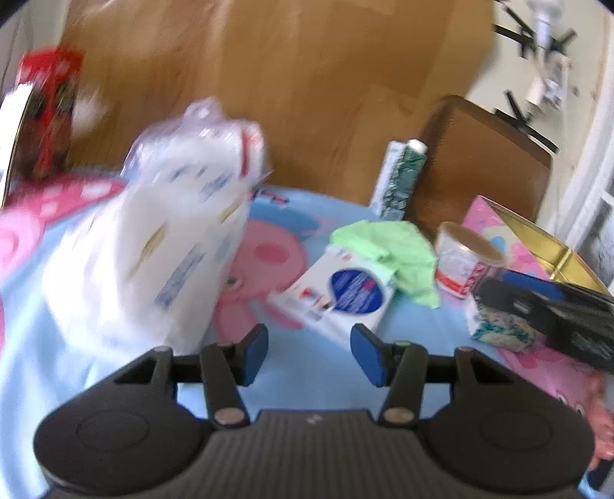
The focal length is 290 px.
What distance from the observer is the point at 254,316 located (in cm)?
18.5

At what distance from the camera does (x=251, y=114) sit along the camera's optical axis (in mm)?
393

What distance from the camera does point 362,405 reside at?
0.148 m

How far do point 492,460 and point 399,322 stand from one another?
7.15 inches

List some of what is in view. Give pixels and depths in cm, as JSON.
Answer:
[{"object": "white plastic-wrapped pack", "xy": [161, 238], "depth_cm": 12.8}, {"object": "cartoon blanket", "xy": [319, 384], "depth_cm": 15.4}, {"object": "white box", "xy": [338, 296], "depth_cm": 20.4}, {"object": "green cloth", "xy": [392, 250], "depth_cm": 27.1}]

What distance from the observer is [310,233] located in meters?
0.299

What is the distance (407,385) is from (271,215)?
26.8cm

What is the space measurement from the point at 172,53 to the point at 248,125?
20.4 centimetres

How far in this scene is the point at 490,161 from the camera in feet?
1.416

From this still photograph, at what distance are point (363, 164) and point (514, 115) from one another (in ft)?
1.109

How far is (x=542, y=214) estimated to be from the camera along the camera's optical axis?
53.5cm

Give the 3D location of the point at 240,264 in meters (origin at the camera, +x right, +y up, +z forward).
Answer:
(-0.058, 0.000, 0.226)

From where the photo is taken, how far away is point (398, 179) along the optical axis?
40.0 cm

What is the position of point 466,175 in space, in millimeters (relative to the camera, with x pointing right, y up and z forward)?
(277, 161, 448)

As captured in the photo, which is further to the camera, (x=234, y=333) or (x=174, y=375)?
(x=234, y=333)

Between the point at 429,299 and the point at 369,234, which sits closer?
the point at 429,299

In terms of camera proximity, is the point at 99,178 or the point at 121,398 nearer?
the point at 121,398

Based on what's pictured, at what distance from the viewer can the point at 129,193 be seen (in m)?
0.112
